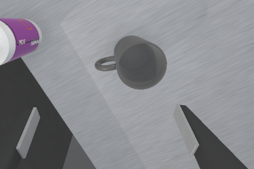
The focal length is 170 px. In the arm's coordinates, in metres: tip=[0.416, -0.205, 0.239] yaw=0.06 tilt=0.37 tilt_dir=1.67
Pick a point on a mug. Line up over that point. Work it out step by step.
Mug: at (136, 62)
Where the gripper would land: (106, 50)
Gap right in the picture ≈ 0.061 m
Gap up in the picture ≈ -0.026 m
Picture right, in the arm's axes = (cos(yaw), sin(yaw)) = (cos(0.06), sin(0.06)) = (0.998, 0.060)
Picture up, in the arm's axes = (-sin(yaw), cos(yaw)) = (-0.060, 0.998)
Move = gap right * picture right + gap up * picture up = 0.061 * (0.998, 0.060) + (-0.026) * (-0.060, 0.998) = (0.062, -0.022) m
Target = tip + move = (0.416, -0.205) + (0.062, -0.022) = (0.478, -0.227) m
Distance to move = sqrt(0.062^2 + (-0.022)^2) = 0.066 m
Lined up already (within 0.02 m)? 0.066 >= 0.02, so no
